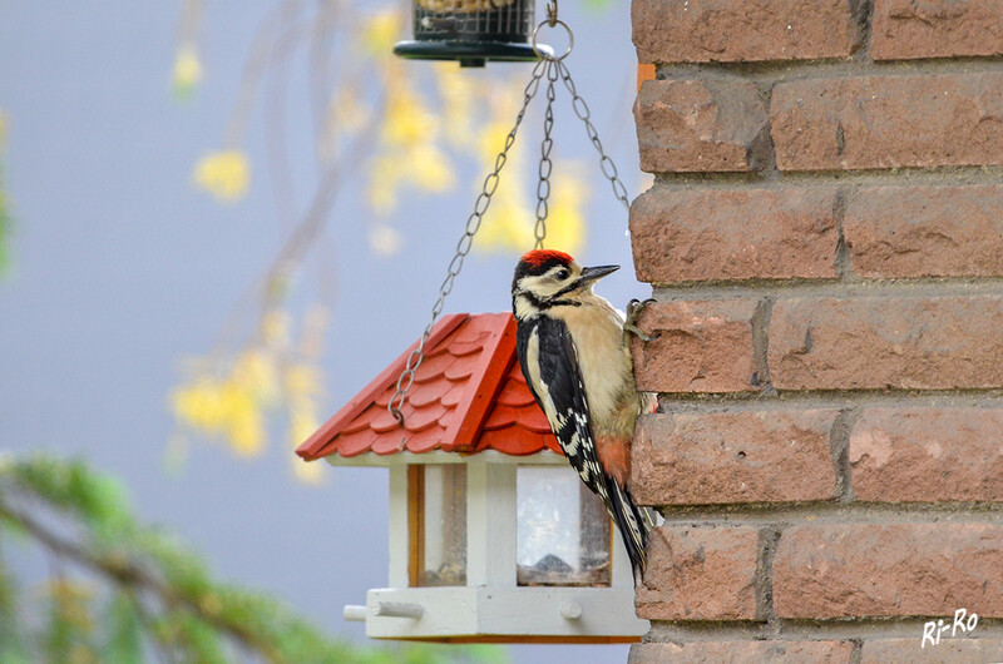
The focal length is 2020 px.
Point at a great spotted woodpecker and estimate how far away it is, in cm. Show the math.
Location: (582, 380)
Edge pixels: (542, 249), (640, 578)
Size in pixels = √((640 - 542)² + (578 - 249)²) = 343 px
True size ≈ 21.5 cm
Distance from the camera = focal length · true size / size in pixels = 2020 · 21.5 / 343 = 126.6 cm
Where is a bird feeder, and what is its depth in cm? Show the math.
Location: (480, 504)
Edge pixels: (400, 356), (558, 642)
Size in pixels = √((558 - 400)² + (642 - 356)²) = 327 px
True size ≈ 21.6 cm
Distance from the camera = focal length · true size / size in pixels = 2020 · 21.6 / 327 = 133.4 cm
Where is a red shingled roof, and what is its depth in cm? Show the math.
Location: (446, 399)
Edge pixels: (296, 451), (522, 376)
Size in pixels = √((522 - 296)² + (451 - 376)²) = 238 px
True size ≈ 15.3 cm
Distance from the camera = focal length · true size / size in pixels = 2020 · 15.3 / 238 = 129.9 cm
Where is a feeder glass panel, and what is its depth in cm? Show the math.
Location: (559, 529)
Edge pixels: (538, 466), (578, 584)
Size in pixels = √((578 - 538)² + (584 - 466)²) = 125 px
True size ≈ 8.4 cm
Distance from the camera = focal length · true size / size in pixels = 2020 · 8.4 / 125 = 135.7 cm
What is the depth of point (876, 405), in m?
0.953
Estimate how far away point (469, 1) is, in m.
1.636
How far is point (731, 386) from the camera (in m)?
0.971
